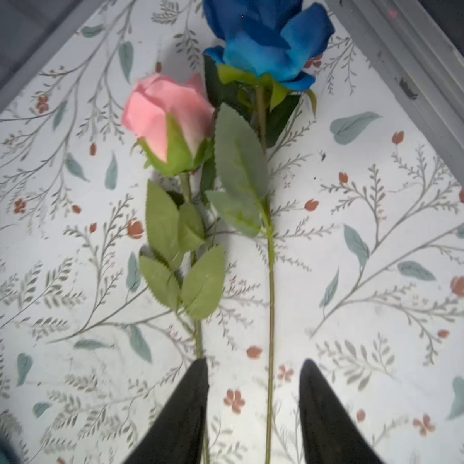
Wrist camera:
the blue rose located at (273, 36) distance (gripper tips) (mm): 146
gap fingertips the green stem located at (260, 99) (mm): 135
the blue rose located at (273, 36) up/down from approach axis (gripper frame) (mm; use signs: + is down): -110
